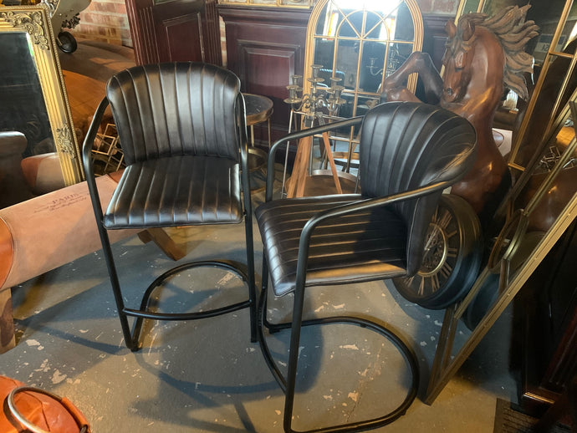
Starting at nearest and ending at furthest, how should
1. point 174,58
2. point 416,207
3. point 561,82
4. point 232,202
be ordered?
point 416,207 → point 232,202 → point 561,82 → point 174,58

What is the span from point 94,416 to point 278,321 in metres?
0.70

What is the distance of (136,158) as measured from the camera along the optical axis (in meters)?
1.45

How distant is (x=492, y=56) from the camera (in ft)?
5.08

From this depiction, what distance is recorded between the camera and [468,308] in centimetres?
159

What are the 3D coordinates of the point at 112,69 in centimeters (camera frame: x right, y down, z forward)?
(-107, -89, 253)

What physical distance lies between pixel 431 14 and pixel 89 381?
2.19m

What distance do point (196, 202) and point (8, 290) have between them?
0.86 m

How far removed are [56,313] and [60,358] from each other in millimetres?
248

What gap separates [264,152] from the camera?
2482 mm

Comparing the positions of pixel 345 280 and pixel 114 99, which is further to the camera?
pixel 114 99

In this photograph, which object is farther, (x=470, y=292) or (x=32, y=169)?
(x=32, y=169)

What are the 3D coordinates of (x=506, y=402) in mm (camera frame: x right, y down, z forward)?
(714, 610, 1364)

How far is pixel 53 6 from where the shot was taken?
206 cm

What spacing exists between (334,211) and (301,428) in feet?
2.49

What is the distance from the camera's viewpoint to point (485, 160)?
5.40 ft

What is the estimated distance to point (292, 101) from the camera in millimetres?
1938

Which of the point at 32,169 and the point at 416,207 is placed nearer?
the point at 416,207

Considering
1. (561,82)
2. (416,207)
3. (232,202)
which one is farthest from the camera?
(561,82)

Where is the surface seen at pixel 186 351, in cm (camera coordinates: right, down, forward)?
(-37, 49, 152)

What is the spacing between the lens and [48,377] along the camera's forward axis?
1.42m

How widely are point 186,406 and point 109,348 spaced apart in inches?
15.9

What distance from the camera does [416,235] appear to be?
3.37ft
